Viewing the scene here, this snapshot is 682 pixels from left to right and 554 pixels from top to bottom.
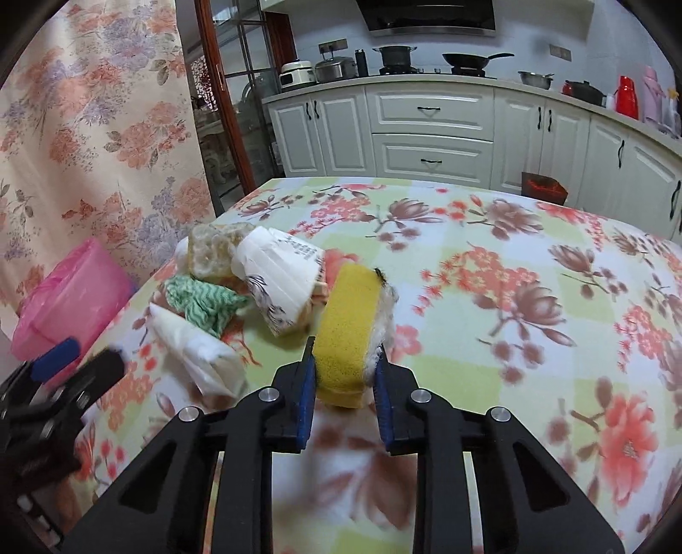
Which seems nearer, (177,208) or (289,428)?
(289,428)

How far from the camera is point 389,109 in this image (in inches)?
49.83

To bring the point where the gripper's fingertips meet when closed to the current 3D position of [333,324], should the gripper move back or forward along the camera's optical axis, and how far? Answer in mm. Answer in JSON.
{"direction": "back", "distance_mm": 19}

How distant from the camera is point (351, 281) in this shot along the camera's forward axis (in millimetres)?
124

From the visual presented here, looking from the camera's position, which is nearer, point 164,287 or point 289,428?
point 289,428

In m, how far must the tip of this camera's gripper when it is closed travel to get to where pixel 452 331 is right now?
0.078

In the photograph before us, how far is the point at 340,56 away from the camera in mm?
1397

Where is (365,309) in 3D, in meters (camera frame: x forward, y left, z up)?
(0.114, -0.010, -0.012)

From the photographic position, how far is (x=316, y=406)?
139 millimetres

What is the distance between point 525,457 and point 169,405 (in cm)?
20.9

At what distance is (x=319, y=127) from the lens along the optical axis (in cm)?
153.1

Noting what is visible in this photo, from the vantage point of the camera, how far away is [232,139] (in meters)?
1.549

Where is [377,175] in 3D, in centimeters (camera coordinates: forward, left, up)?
(161.2, -22.5, 69.5)

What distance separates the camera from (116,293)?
25.7 centimetres

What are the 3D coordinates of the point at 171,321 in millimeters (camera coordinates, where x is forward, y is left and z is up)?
(152, 118, -27)

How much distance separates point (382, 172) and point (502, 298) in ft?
5.197

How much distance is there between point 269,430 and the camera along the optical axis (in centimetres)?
6.6

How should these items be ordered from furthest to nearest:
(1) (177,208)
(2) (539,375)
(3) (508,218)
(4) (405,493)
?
(1) (177,208)
(3) (508,218)
(2) (539,375)
(4) (405,493)

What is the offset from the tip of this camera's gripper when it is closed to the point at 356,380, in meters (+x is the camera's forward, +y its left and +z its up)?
(-0.030, -0.004, -0.003)

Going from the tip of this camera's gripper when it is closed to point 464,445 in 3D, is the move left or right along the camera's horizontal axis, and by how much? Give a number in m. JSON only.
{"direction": "right", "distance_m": 0.037}

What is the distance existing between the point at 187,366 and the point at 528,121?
5.254 feet

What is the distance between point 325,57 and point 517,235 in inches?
88.21

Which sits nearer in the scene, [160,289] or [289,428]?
[289,428]

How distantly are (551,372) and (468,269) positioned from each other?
0.354 ft

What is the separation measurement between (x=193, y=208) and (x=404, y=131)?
125.1 centimetres

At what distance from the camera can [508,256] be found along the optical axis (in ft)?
0.664

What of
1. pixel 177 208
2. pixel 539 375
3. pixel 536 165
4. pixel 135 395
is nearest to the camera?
pixel 539 375
